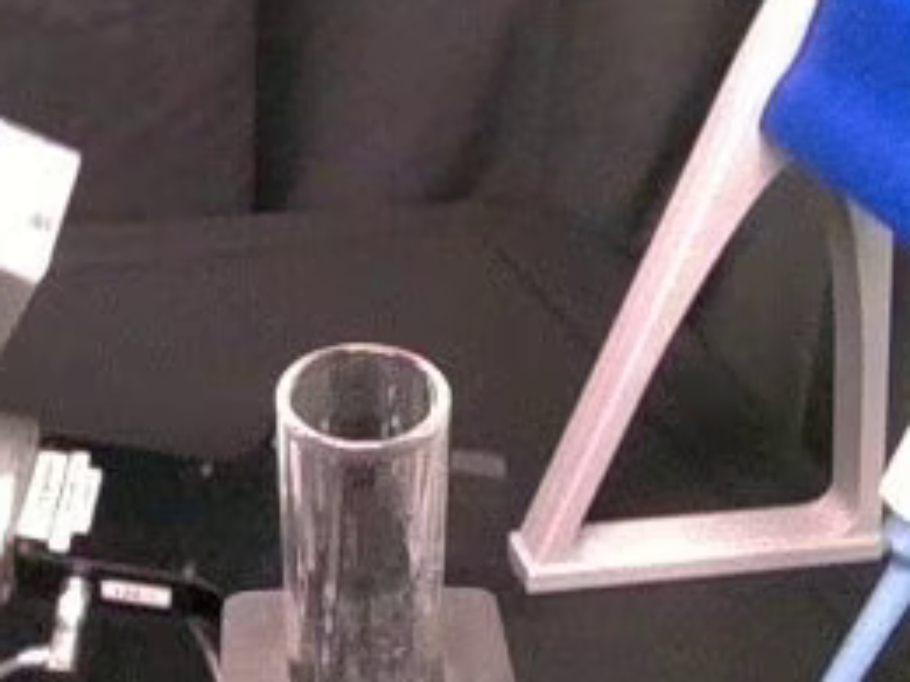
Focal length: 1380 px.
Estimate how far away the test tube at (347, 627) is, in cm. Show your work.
Actual size ≈ 1.7 cm
Edges: (288, 627), (439, 627)
Apparent size = 439 - 288 = 151 px
Distance from the camera = focal length · actual size / apparent size = 1380 · 1.7 / 151 = 15.5 cm
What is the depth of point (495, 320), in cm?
76.2
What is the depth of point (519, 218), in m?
0.867
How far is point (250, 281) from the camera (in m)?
0.787
